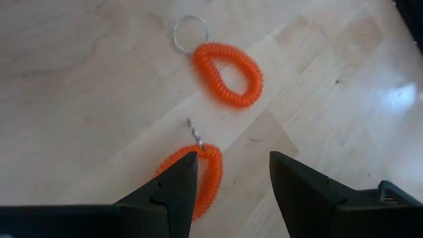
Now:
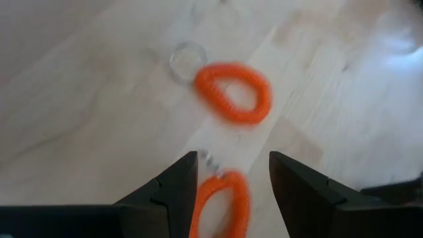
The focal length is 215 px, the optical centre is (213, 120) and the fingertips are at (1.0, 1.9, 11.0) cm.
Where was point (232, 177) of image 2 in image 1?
[210, 151]
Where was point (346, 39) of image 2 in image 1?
[344, 57]
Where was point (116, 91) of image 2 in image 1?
[116, 45]
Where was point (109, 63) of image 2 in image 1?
[115, 17]
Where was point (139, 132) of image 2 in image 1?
[128, 89]
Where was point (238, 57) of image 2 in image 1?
[239, 44]
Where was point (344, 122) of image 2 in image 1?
[324, 131]
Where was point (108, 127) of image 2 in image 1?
[100, 77]
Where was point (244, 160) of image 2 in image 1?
[225, 138]
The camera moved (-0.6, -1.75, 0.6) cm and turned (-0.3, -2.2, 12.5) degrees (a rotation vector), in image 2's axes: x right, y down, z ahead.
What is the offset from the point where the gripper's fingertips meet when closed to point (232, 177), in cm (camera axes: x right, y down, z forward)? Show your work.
Match in image 1: (210, 151)
Lens distortion: small
Without the rotation = (210, 151) rotated by (0.3, 2.2, -12.5) degrees = (225, 149)
Shift in y = 149 - 177 = -28 px
Pixels from centre = 149 - 120 = 29 px
Depth = (focal length * move down - pixels from centre * move ahead) / shift = (215 * (-1.75) - 29 * 0.6) / (-28) = (-376.25 - 17.4) / (-28) = -393.65 / (-28) = 14.1 cm
Right of the camera = (x - centre x) * depth / focal length = (232 - 213) * 14.1 / 215 = 1.2 cm
Down from the camera = (y - centre y) * depth / focal length = (177 - 120) * 14.1 / 215 = 3.7 cm
Offset = (right, down, depth) - fingertips = (1.2, 3.7, 14.1) - (1.0, 1.9, 11.0) = (0.2, 1.8, 3.1) cm
Would the fingertips close on that exact spot? no
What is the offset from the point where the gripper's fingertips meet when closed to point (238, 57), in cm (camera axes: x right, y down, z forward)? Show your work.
Match in image 1: (239, 44)
Lens distortion: small
Without the rotation = (239, 44) rotated by (0.3, 2.2, -12.5) degrees = (230, 38)
Shift in y = 38 - 57 = -19 px
Pixels from centre = 38 - 120 = -82 px
Depth = (focal length * move down - pixels from centre * move ahead) / shift = (215 * (-1.75) - (-82) * 0.6) / (-19) = (-376.25 - (-49.2)) / (-19) = -327.05 / (-19) = 17.2 cm
Right of the camera = (x - centre x) * depth / focal length = (238 - 213) * 17.2 / 215 = 2.0 cm
Down from the camera = (y - centre y) * depth / focal length = (57 - 120) * 17.2 / 215 = -5.0 cm
Offset = (right, down, depth) - fingertips = (2.0, -5.0, 17.2) - (1.0, 1.9, 11.0) = (1.0, -6.9, 6.2) cm
Would the fingertips close on that exact spot? no
